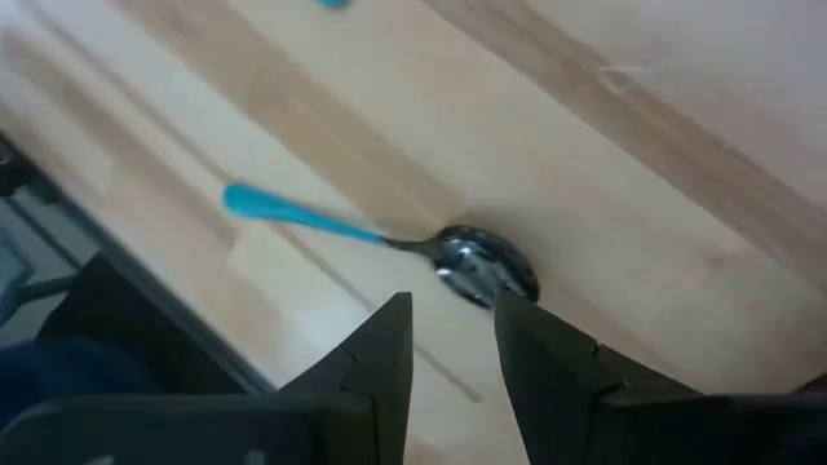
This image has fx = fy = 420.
In a horizontally flipped, selfie-style version of this photo, is the blue handle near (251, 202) on the right or left? -> right
Which half of the photo, right or left, would you crop off to get rid of the blue handle? -> left
